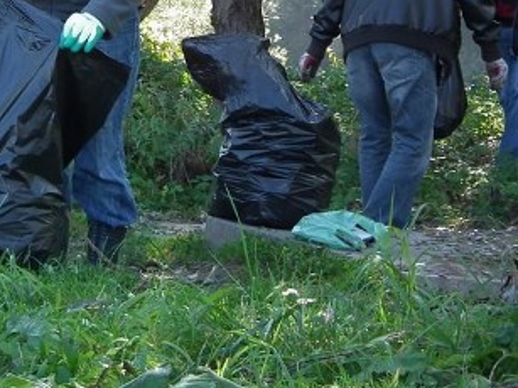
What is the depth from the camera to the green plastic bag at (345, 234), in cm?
569.5
